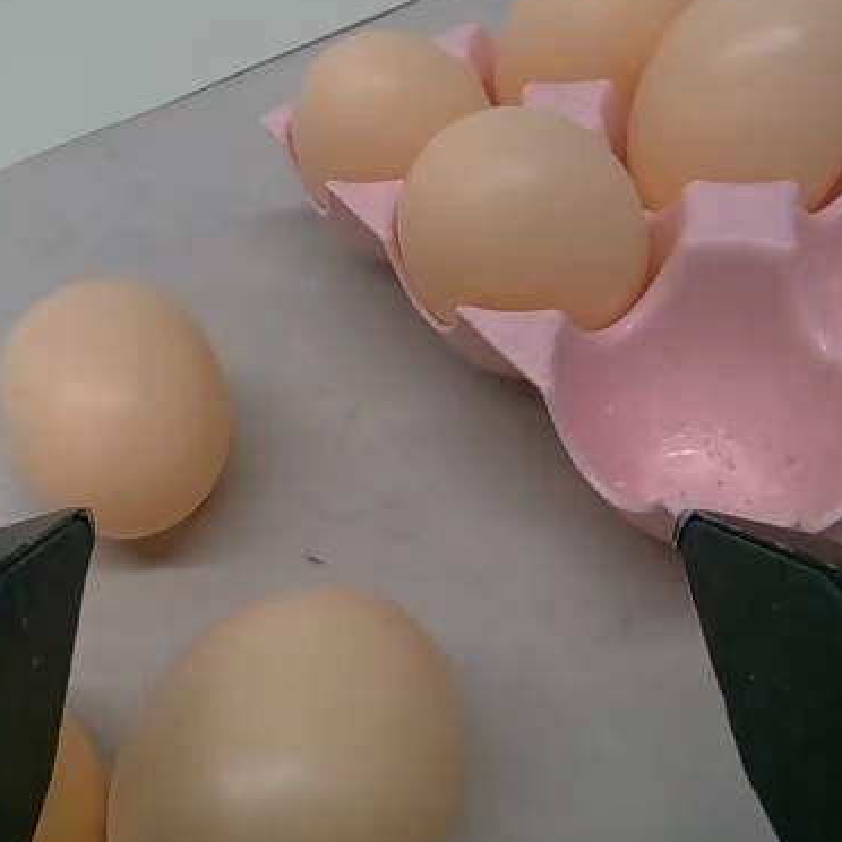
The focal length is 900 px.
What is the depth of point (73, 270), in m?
0.205
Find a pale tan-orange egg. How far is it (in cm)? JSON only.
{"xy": [519, 213], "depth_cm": 13.7}
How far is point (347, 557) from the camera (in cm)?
14.8
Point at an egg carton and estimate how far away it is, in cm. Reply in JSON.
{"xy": [795, 354], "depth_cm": 13.9}
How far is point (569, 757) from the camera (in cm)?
12.2
